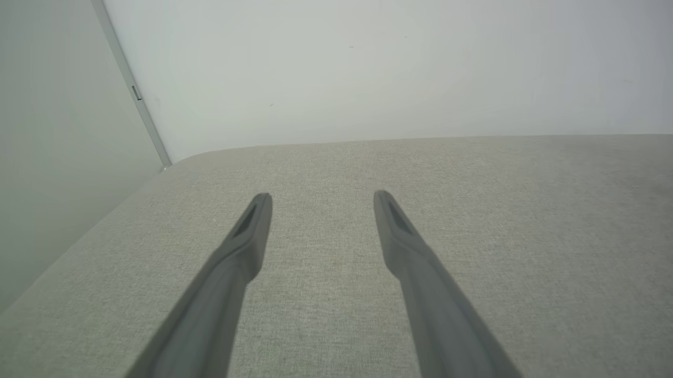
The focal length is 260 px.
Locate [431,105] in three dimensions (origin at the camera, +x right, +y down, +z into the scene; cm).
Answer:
(23.5, -18.7, 63.4)

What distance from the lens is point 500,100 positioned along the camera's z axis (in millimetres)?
614

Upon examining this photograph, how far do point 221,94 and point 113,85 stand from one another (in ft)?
0.801

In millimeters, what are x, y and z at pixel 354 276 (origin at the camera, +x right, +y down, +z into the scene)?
(16, 85, 228)

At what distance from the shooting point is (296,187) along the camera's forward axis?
1.179 feet

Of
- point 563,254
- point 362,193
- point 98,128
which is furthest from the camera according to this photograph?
point 98,128

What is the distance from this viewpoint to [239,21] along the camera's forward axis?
22.48 inches

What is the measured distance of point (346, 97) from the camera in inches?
25.30

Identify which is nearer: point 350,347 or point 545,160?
point 350,347

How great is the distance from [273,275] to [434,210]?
0.186m

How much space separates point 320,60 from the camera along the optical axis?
60.3cm

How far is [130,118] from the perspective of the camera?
0.645 metres

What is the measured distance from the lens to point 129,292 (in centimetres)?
23.5

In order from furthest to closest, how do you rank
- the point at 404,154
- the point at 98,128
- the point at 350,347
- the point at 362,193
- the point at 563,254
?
the point at 98,128, the point at 404,154, the point at 362,193, the point at 563,254, the point at 350,347

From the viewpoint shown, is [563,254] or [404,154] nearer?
[563,254]

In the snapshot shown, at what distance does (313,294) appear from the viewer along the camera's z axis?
218 millimetres

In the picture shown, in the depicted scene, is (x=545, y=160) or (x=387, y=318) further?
(x=545, y=160)

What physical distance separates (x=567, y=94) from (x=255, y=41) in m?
0.752

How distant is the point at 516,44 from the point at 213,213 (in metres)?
0.693

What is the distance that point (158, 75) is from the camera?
64.7cm

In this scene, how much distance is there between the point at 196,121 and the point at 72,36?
0.973ft

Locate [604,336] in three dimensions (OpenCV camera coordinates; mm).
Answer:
(193, 112, 171)

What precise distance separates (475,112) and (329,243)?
0.561m
